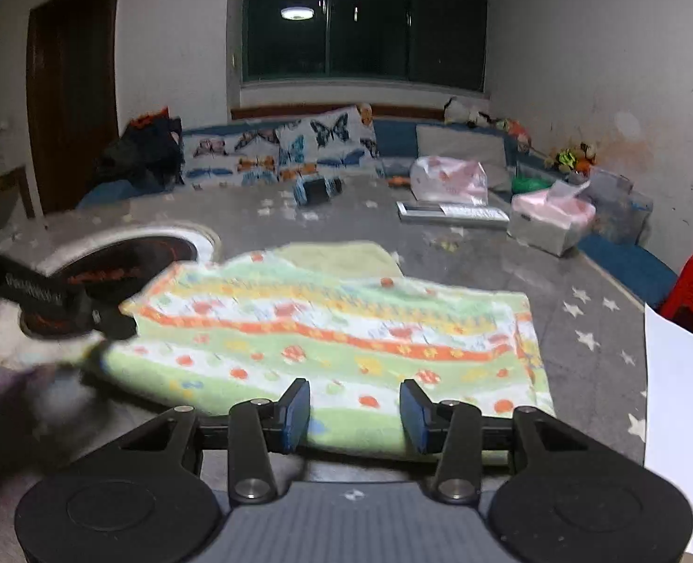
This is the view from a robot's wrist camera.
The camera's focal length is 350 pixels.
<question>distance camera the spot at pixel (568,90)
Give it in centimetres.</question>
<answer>It's 161.5 cm away.</answer>
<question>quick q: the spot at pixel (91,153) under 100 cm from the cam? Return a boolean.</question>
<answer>false</answer>
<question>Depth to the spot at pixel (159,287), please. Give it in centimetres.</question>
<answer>Roughly 26.3 cm from the viewpoint.</answer>
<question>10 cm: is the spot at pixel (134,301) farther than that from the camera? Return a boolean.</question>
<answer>true</answer>
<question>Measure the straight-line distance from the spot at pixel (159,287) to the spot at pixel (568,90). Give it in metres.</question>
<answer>Straight line: 2.386 m.</answer>
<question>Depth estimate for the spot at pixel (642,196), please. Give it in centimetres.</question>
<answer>Roughly 120.2 cm from the viewpoint.</answer>
